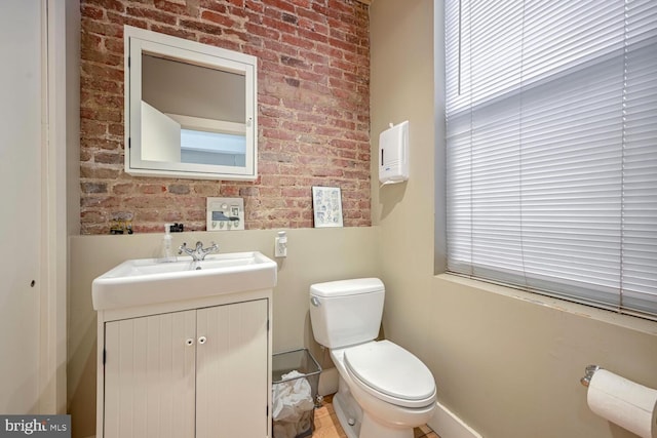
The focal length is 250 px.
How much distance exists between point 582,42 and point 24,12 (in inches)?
87.4

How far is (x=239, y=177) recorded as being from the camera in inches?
61.0

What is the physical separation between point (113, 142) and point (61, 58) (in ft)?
1.26

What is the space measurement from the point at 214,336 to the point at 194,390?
23cm

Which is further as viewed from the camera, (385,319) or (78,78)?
(385,319)

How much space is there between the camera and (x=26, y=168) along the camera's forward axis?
106cm

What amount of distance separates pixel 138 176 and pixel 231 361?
111 centimetres

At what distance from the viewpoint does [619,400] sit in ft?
2.42

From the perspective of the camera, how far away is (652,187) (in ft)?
2.62

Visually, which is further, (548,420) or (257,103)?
(257,103)

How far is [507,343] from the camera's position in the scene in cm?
111

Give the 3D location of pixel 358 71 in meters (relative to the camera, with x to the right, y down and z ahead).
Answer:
(0.24, -1.18, 2.00)

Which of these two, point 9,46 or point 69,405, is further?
point 69,405

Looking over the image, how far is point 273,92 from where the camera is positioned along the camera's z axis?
170 cm

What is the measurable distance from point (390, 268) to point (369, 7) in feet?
6.80

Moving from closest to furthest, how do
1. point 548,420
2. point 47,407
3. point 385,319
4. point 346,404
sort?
point 548,420
point 47,407
point 346,404
point 385,319

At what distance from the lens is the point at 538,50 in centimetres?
107

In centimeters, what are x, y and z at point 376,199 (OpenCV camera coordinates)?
(37, -15, 197)

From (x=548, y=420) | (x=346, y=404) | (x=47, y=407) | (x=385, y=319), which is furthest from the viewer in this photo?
(x=385, y=319)

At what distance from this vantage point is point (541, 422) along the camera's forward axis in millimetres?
995

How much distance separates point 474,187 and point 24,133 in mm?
2090

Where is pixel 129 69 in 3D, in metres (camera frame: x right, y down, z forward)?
(-1.05, -0.79, 1.33)

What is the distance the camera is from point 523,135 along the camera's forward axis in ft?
3.73
